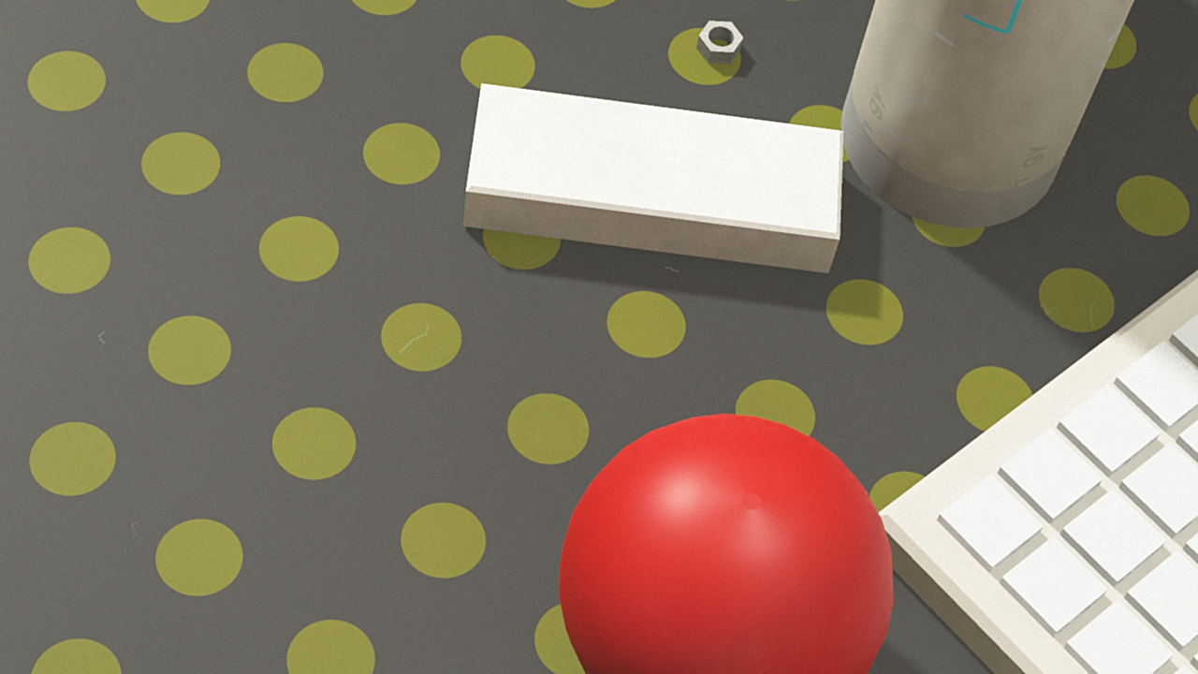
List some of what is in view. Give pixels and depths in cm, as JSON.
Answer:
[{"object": "nut", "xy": [721, 34], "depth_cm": 58.7}]

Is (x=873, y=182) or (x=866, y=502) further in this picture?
(x=873, y=182)

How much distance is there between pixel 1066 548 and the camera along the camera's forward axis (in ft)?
1.654

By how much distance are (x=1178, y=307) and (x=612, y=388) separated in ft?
0.434

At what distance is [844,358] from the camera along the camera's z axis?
541 mm

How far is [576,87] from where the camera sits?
0.576 m

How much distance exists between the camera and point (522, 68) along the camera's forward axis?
578mm

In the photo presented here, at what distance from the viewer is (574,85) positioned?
1.891 ft

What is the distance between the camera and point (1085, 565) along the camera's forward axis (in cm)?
50.2

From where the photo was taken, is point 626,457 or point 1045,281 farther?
point 1045,281

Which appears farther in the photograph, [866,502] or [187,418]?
[187,418]

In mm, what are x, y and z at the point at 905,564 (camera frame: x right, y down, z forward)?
(66, 49, 506)

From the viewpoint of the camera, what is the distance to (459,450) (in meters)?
0.518

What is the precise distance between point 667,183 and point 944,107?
6.6 centimetres

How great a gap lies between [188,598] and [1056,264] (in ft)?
0.720

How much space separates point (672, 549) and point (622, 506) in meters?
0.015

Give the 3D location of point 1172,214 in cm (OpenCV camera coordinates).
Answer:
(14.0, -3.0, 57.4)

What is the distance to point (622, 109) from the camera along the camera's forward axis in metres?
0.554
